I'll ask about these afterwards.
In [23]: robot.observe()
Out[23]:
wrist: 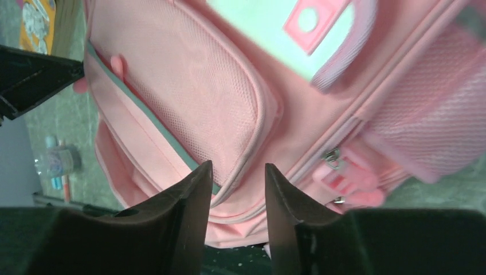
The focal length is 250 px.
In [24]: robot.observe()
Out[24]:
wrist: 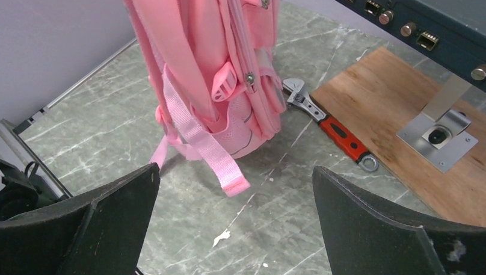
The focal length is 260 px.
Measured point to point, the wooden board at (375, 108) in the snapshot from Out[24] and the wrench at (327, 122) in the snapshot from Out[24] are 4.0 inches apart.
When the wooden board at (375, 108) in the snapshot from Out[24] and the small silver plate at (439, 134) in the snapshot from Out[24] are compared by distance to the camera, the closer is the small silver plate.
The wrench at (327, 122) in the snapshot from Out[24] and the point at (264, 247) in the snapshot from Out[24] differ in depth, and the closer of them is the point at (264, 247) in the snapshot from Out[24].
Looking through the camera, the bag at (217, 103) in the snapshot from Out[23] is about 7.3 inches away.
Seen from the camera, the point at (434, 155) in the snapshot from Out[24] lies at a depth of 17.9 inches.
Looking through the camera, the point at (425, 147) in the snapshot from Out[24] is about 18.2 inches away.
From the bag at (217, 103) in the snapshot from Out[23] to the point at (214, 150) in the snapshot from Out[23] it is 1.5 inches.
